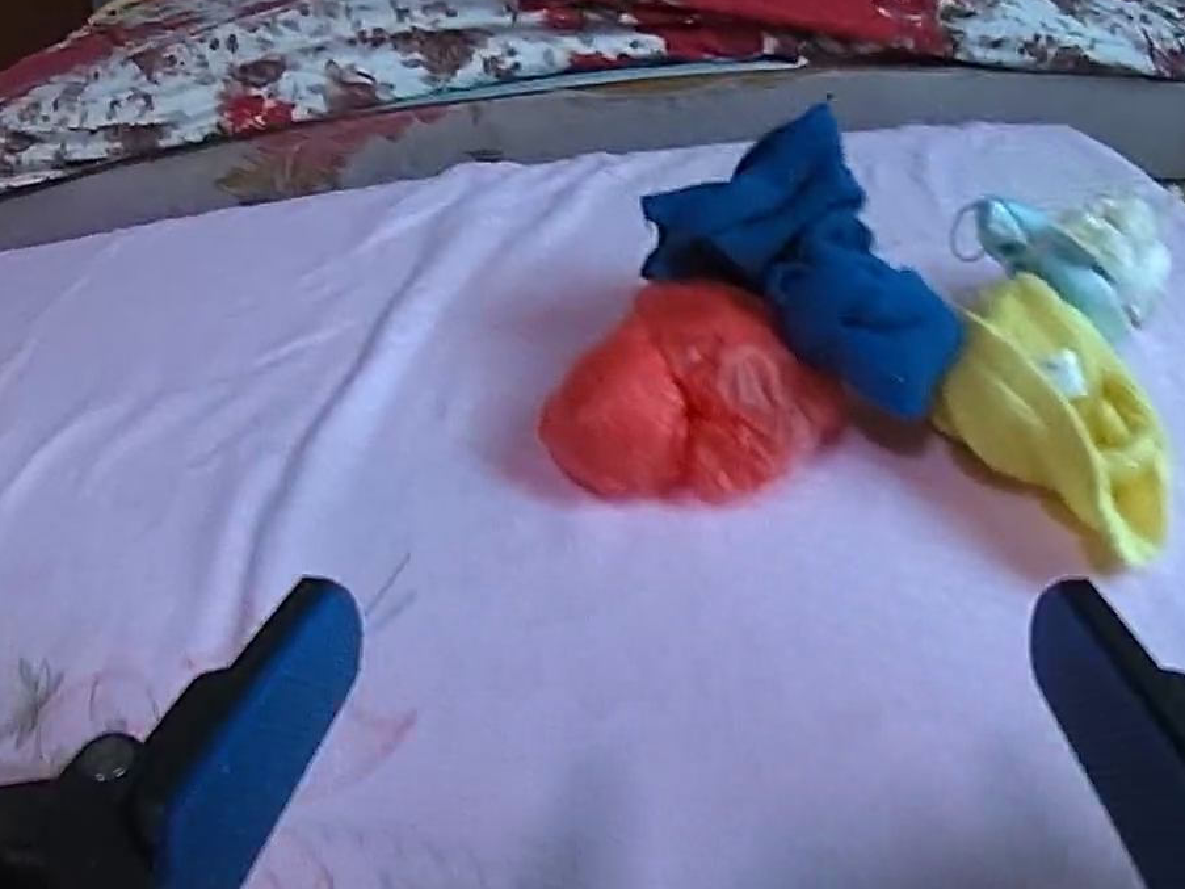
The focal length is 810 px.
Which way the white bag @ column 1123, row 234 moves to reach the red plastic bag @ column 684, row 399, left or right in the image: left.
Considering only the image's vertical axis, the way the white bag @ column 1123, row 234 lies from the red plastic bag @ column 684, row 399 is up.
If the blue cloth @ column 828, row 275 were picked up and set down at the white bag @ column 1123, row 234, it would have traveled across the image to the right.
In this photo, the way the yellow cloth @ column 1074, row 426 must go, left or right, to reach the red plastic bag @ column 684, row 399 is left.
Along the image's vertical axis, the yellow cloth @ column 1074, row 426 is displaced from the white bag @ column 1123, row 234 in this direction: down.
